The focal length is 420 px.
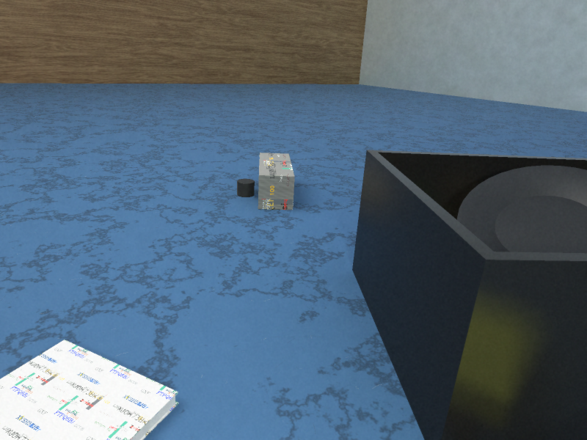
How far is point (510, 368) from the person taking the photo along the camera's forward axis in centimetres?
28.3

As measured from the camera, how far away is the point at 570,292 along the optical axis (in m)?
0.263

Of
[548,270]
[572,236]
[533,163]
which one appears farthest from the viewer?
[533,163]

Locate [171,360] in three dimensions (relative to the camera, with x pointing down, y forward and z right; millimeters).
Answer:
(134, 400, -116)

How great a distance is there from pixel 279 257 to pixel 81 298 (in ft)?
0.857

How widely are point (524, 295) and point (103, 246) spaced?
54.9 cm

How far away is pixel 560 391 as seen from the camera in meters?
0.294

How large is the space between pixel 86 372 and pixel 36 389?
0.123ft

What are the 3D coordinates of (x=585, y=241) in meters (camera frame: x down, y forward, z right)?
(0.021, 0.410, 0.284)

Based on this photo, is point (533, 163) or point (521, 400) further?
point (533, 163)

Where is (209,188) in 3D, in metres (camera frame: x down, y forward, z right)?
(-0.066, 0.895, -0.179)

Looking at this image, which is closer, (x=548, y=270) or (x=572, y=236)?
(x=548, y=270)

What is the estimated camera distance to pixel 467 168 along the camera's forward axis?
1.753ft

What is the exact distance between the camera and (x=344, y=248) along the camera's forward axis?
2.148 feet

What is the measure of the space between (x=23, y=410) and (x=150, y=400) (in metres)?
0.093

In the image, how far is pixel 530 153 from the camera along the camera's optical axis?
1.453m

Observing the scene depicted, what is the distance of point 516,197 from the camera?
0.472 meters

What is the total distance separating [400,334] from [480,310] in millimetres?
137

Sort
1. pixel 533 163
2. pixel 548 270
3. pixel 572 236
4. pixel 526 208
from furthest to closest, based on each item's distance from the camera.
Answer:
1. pixel 533 163
2. pixel 526 208
3. pixel 572 236
4. pixel 548 270

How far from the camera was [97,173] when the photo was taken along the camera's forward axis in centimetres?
95.5

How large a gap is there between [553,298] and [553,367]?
0.057 m

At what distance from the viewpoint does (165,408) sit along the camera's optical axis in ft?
1.111
